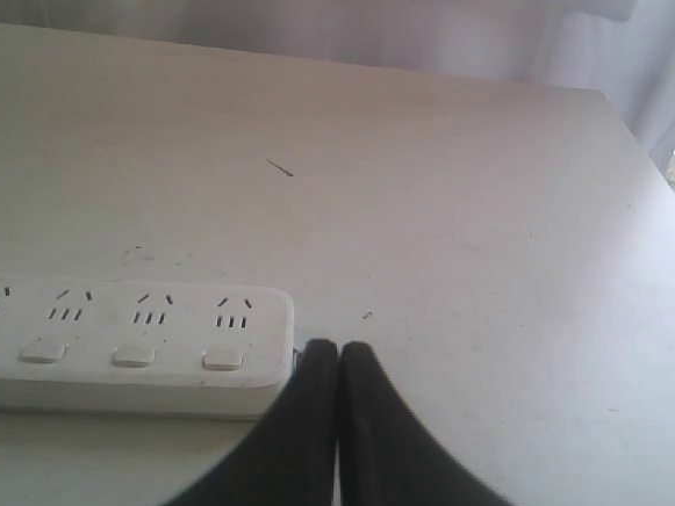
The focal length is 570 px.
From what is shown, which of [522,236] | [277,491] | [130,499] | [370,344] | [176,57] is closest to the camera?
[277,491]

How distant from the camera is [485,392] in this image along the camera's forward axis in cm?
32.4

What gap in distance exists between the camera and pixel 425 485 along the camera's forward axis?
7.0 cm

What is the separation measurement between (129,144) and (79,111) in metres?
0.087

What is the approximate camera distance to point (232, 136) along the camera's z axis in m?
0.546

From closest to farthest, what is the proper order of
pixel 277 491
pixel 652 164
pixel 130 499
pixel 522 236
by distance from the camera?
pixel 277 491 < pixel 130 499 < pixel 522 236 < pixel 652 164

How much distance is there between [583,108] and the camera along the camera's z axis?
672mm

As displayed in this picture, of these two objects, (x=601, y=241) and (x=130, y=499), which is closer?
(x=130, y=499)

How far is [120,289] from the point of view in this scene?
301mm

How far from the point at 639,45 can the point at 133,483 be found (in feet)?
2.521

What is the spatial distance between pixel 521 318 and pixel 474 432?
0.099 metres

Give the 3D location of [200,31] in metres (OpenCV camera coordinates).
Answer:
(-0.187, -0.302, 0.774)

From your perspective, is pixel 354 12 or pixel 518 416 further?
pixel 354 12

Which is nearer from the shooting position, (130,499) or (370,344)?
(130,499)

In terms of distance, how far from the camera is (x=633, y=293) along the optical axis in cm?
40.5

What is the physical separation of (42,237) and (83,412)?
0.164m

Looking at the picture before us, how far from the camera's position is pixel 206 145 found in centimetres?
52.7

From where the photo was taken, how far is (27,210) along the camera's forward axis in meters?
0.423

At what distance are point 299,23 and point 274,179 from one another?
358 mm

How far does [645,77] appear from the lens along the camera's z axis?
0.760 meters

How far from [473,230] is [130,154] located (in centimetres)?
30.1

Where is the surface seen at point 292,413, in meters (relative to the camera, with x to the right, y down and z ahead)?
(-0.007, 0.024, 0.087)

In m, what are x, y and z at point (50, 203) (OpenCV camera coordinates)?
(-0.215, -0.037, 0.432)
